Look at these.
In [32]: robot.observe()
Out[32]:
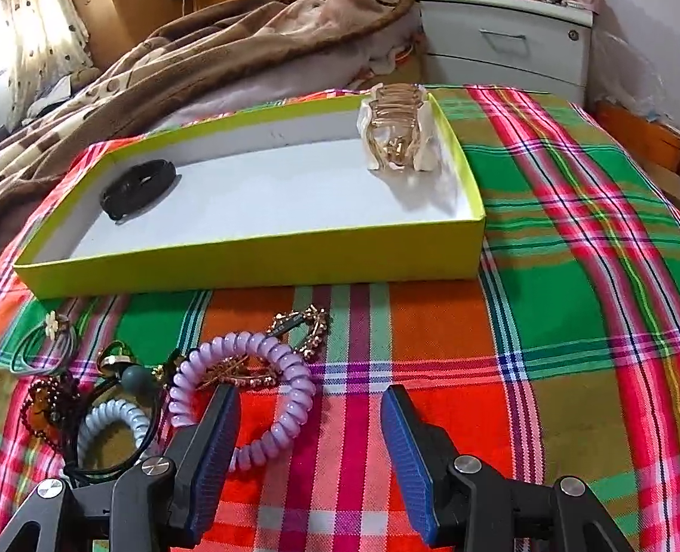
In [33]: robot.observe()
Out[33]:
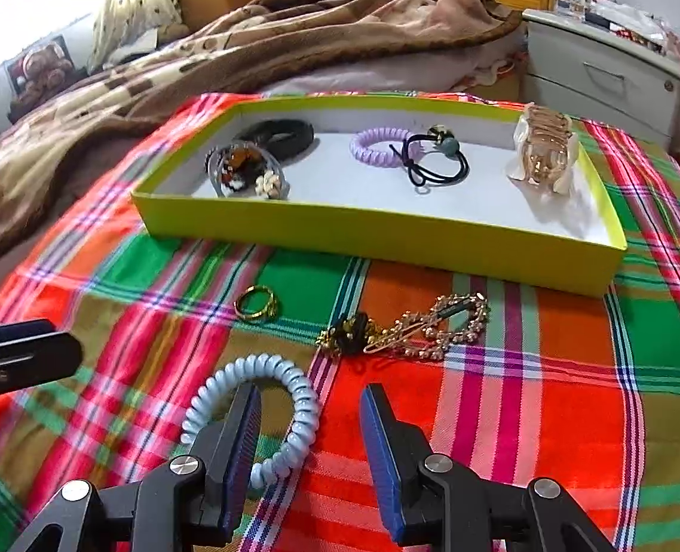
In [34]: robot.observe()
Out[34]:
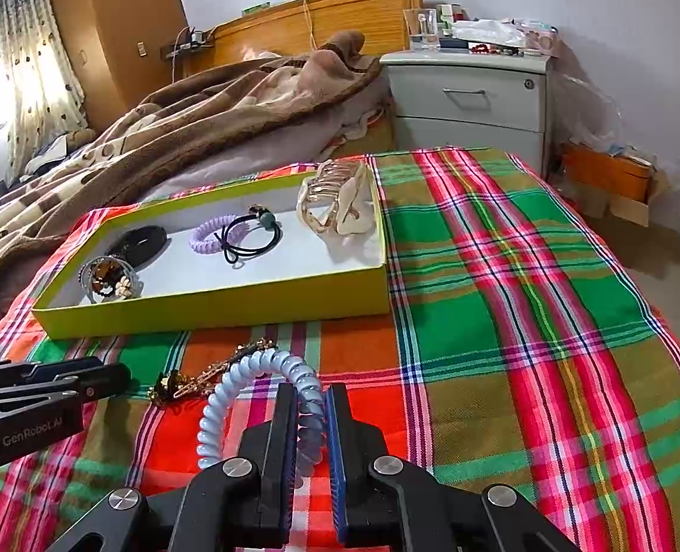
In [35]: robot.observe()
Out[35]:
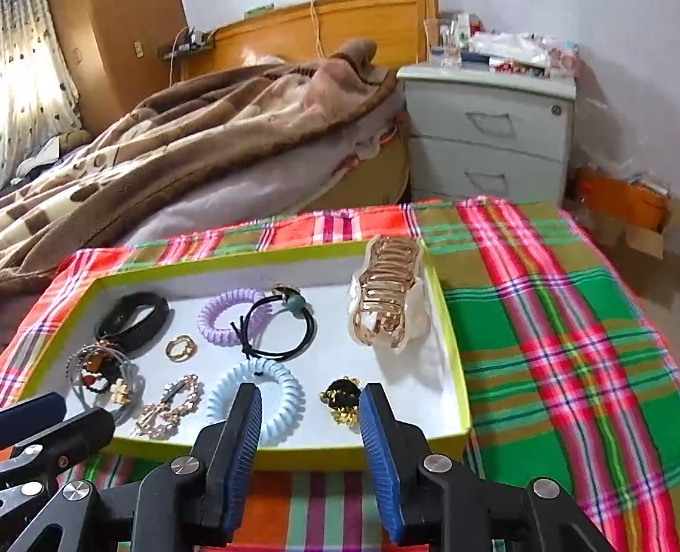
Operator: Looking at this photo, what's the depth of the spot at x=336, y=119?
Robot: 67.6 centimeters.
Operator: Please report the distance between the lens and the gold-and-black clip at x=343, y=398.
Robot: 18.3 centimeters.
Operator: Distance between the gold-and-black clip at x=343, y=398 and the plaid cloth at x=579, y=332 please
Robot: 16.0 centimeters.
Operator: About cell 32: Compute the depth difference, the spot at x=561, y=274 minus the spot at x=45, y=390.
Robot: 3.5 centimeters.
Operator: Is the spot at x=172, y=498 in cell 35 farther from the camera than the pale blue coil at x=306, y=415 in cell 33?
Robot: No.
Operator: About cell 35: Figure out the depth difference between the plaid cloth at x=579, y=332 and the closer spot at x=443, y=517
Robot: 14.4 centimeters.
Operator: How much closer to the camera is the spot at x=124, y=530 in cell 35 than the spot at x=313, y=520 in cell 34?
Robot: 6.7 centimeters.
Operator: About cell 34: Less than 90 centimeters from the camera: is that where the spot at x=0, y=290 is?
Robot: Yes.
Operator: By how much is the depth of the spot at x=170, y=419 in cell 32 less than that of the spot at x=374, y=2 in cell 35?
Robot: 86.3 centimeters.
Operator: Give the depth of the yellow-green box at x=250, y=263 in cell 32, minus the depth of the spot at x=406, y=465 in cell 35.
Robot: 7.7 centimeters.
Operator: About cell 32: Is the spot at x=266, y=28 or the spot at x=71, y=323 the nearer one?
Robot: The spot at x=71, y=323.
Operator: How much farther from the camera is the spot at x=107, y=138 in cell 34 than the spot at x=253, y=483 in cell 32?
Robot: 97.7 centimeters.
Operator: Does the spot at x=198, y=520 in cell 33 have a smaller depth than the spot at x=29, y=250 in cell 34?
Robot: Yes.
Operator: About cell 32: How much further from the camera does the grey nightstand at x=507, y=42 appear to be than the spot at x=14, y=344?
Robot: 43.6 centimeters.
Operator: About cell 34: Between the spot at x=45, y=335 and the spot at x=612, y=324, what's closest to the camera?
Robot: The spot at x=612, y=324.
